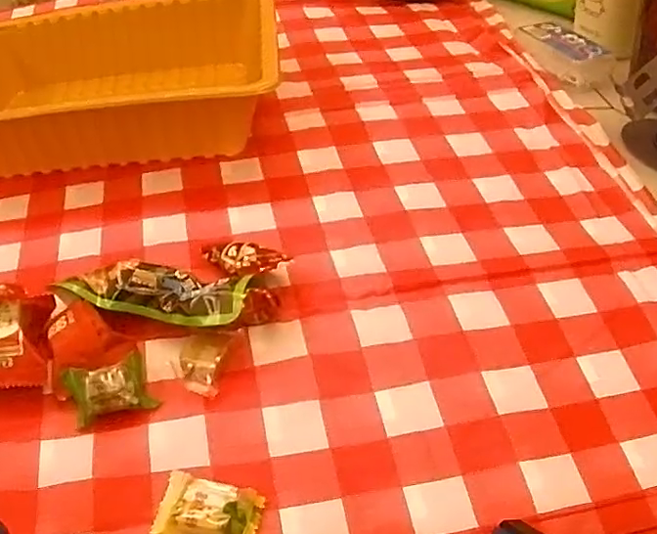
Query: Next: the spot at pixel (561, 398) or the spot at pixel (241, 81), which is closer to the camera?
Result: the spot at pixel (561, 398)
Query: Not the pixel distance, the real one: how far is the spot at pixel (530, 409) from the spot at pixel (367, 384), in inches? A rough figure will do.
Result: 3 inches
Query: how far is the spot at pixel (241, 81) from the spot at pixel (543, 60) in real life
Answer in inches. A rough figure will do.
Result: 10 inches
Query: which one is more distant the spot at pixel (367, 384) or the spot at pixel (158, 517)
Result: the spot at pixel (367, 384)
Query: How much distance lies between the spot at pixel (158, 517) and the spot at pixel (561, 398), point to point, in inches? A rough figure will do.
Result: 8 inches
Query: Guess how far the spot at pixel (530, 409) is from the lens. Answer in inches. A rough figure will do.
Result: 14 inches
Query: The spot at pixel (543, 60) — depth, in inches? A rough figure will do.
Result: 24 inches
